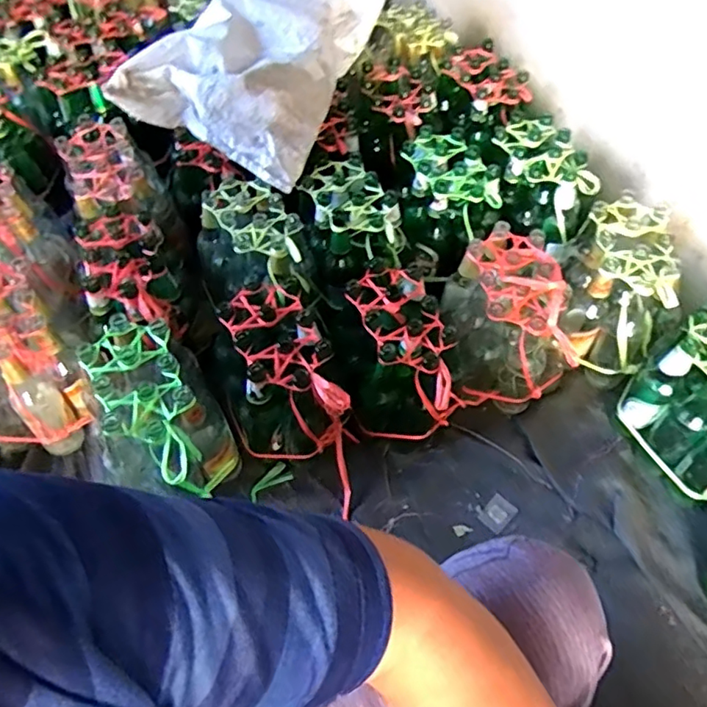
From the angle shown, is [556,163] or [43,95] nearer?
[556,163]

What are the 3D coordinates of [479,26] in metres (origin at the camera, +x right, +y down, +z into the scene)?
(0.331, -0.860, 1.488)

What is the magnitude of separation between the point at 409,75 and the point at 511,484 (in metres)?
0.928

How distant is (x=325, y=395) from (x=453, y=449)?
360 mm

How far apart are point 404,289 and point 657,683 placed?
71.3cm

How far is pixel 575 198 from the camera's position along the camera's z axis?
110.6cm

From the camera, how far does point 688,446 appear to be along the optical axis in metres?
0.922

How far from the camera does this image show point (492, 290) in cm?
96.5

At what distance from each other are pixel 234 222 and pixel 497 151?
59.4 cm

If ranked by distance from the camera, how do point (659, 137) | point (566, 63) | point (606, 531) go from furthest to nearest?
1. point (566, 63)
2. point (659, 137)
3. point (606, 531)

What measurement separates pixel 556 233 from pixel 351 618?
104.9cm

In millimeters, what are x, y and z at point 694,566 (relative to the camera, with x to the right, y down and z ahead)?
(556, 347, 925)

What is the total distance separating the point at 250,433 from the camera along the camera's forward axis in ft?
3.217

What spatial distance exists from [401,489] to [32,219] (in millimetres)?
862

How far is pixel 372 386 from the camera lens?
91.7cm

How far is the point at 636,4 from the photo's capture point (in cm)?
106.3

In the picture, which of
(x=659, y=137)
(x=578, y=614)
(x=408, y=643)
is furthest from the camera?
(x=659, y=137)

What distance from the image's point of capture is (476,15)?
147.6cm

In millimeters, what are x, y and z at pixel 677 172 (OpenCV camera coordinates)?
(602, -336, 1051)

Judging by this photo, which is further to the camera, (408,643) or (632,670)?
(632,670)

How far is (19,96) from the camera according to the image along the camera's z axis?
128.5 centimetres

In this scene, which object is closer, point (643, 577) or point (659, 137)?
point (643, 577)

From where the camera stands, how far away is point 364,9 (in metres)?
1.289
